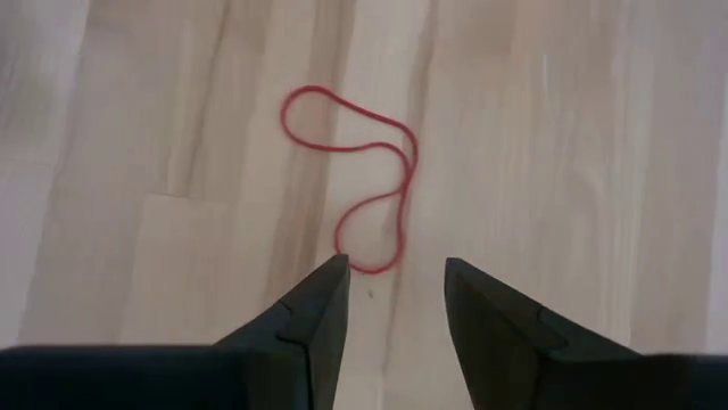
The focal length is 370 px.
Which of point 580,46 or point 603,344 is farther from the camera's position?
point 580,46

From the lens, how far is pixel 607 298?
0.700 ft

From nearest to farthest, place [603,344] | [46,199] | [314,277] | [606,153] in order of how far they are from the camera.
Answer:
[603,344]
[314,277]
[46,199]
[606,153]

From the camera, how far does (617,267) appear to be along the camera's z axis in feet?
0.706

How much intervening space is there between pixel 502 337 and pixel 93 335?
0.205 m

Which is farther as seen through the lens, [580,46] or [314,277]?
[580,46]

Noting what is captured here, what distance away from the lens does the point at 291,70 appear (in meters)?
0.205

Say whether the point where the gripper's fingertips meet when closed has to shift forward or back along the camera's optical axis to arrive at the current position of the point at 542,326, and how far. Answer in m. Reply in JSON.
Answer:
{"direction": "back", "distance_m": 0.043}

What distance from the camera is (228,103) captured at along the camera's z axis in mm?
200

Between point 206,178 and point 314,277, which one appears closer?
point 314,277

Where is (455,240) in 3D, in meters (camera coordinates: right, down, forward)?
(0.050, 0.019, 0.207)

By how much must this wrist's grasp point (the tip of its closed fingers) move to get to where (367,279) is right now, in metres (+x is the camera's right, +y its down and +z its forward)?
(-0.010, 0.021, 0.092)

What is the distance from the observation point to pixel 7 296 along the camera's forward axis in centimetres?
18.4

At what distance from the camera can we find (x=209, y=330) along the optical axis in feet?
0.629

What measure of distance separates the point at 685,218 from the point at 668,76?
87 millimetres

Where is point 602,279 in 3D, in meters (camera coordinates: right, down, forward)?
(0.137, 0.042, 0.214)

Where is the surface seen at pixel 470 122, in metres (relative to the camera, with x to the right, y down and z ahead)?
(0.060, -0.049, 0.212)

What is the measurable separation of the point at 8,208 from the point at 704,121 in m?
0.396

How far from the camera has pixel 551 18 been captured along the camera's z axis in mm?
221

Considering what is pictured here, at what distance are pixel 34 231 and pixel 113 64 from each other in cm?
9.5

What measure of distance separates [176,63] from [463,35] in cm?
16.2

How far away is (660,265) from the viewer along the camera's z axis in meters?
0.218

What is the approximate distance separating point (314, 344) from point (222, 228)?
0.151m

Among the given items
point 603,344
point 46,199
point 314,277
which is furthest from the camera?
point 46,199

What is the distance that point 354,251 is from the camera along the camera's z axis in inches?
7.93

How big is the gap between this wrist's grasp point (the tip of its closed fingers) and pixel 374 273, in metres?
0.094

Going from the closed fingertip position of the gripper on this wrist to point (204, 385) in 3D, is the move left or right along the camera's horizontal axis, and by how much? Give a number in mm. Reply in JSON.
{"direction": "left", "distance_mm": 26}
